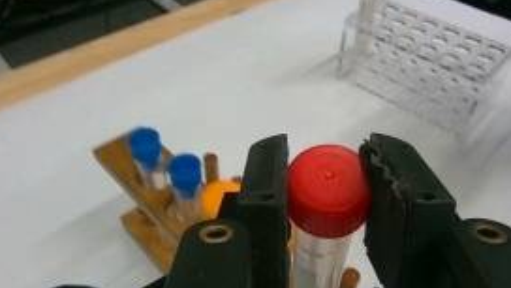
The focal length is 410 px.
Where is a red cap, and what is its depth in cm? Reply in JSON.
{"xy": [329, 187], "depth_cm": 8.7}
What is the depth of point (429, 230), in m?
0.072
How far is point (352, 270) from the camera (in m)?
0.216
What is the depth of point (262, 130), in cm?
40.1
